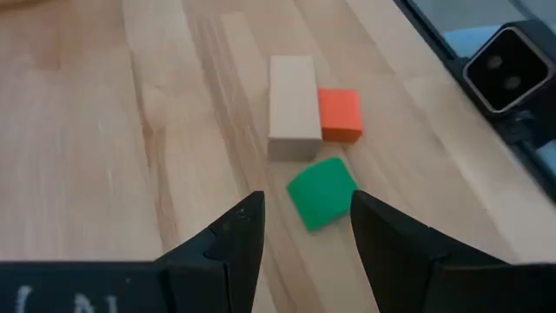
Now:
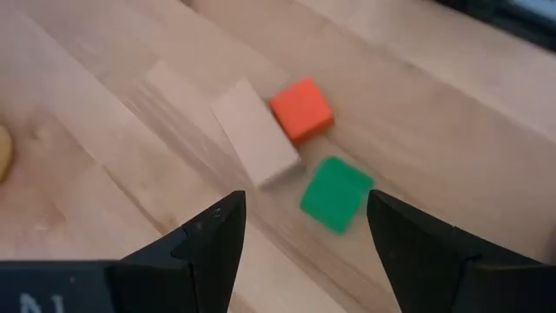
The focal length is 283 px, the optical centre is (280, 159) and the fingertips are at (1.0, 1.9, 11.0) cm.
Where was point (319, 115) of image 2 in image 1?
[351, 123]
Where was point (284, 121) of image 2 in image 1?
[323, 110]
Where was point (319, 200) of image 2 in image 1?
[307, 187]
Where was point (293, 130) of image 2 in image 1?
[325, 121]
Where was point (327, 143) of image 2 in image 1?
[341, 152]
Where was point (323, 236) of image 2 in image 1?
[295, 227]
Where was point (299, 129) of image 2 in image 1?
[330, 124]
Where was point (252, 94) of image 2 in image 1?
[311, 71]
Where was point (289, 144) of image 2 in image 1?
[320, 123]
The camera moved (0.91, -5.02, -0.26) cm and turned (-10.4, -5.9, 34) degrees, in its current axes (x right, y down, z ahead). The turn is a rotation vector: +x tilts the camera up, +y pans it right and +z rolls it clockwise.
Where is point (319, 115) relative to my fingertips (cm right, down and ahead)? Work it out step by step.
Same point in image 1: (351, 123)
Lens distortion: small
With the camera's turn undone = (351, 123) rotated by (10.4, 5.9, -34) degrees = (335, 24)
Shift in y = 24 - 115 = -91 px
Pixels from centre = 24 - 159 = -135 px
Depth = (focal length × move down - pixels from centre × move ahead) / shift = (283 × (-5.02) - (-135) × (-0.26)) / (-91) = (-1420.66 - 35.1) / (-91) = -1455.76 / (-91) = 16.0 cm
Right of the camera = (x - centre x) × depth / focal length = (319 - 280) × 16.0 / 283 = 2.2 cm
Down from the camera = (y - centre y) × depth / focal length = (115 - 159) × 16.0 / 283 = -2.5 cm
Offset = (right, down, depth) - fingertips = (2.2, -2.5, 16.0) - (1.0, 1.9, 11.0) = (1.2, -4.4, 5.0) cm
Would the fingertips close on that exact spot? no
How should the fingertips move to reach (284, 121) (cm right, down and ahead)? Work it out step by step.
Same point in image 1: (323, 110)
Lens distortion: small
With the camera's turn undone = (323, 110) rotated by (10.4, 5.9, -34) degrees = (302, 31)
Shift in y = 31 - 121 = -90 px
Pixels from centre = 31 - 159 = -128 px
Depth = (focal length × move down - pixels from centre × move ahead) / shift = (283 × (-5.02) - (-128) × (-0.26)) / (-90) = (-1420.66 - 33.28) / (-90) = -1453.94 / (-90) = 16.2 cm
Right of the camera = (x - centre x) × depth / focal length = (284 - 280) × 16.2 / 283 = 0.2 cm
Down from the camera = (y - centre y) × depth / focal length = (121 - 159) × 16.2 / 283 = -2.2 cm
Offset = (right, down, depth) - fingertips = (0.2, -2.2, 16.2) - (1.0, 1.9, 11.0) = (-0.8, -4.1, 5.2) cm
Would the fingertips close on that exact spot? no
